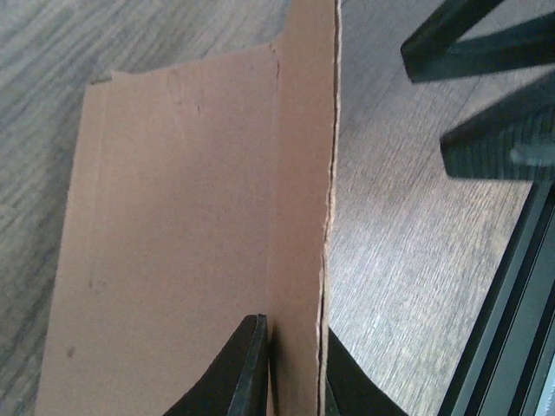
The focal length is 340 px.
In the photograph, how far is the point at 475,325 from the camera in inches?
8.92

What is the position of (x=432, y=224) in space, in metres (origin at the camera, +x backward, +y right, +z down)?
(-0.231, 0.103, 0.009)

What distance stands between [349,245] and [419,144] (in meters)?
0.091

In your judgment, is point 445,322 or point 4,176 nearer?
point 4,176

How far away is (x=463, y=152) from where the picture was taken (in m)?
0.087

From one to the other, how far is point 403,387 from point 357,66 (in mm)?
214

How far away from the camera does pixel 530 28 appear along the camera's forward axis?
114 mm

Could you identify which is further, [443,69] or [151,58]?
[151,58]

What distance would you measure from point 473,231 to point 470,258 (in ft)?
0.064

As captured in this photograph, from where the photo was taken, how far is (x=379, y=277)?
0.709 feet

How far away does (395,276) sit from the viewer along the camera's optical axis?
219 mm

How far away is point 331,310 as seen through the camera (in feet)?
0.674

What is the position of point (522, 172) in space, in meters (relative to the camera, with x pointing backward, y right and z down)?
(-0.089, 0.064, -0.010)

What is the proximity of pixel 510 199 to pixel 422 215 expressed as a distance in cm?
7.8

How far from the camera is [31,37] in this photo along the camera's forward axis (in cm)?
18.9

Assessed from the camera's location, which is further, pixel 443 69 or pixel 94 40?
pixel 94 40

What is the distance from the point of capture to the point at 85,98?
0.603ft

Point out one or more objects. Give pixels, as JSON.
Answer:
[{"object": "box", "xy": [298, 217]}]
